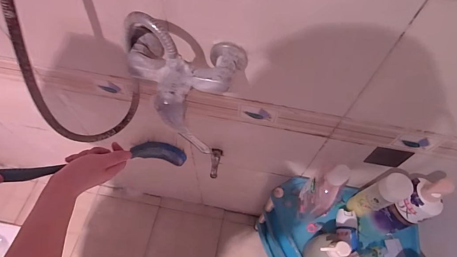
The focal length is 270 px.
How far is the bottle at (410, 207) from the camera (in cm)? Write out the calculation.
Edges: (384, 232), (447, 178)
True size ≈ 19.7 cm
Size in pixels = √((447 - 384)² + (232 - 178)²) = 83 px
Distance from the camera = focal length × true size / size in pixels = 270 × 19.7 / 83 = 64.1 cm
